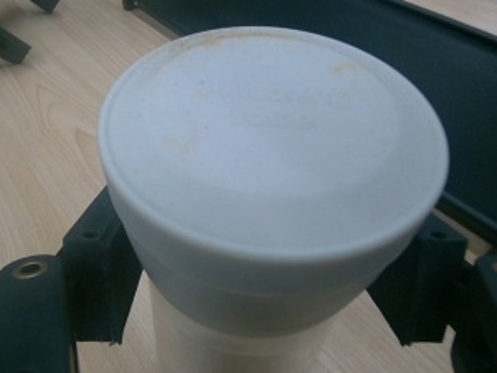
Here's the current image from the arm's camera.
Operator: Could you tell me the width of the white lid (inches)? Leave out the unit.
Robot: 2.3
Operator: How far does the camera sit from the white lid (inches)? Leave out the unit.
Robot: 2.4
